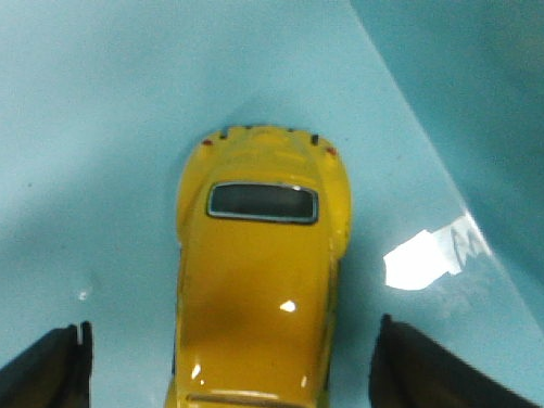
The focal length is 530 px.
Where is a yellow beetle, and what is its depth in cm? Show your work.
Position in the image: (264, 201)
Endpoints: (177, 304), (334, 319)
Apparent size = sqrt((334 - 177)**2 + (319 - 304)**2) = 158 px
Physical size ~ 3.9 cm
Depth = focal length * physical size / apparent size = 530 * 3.9 / 158 = 13.1 cm
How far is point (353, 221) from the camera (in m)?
0.160
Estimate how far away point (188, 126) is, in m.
0.161
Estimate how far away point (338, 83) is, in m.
0.156
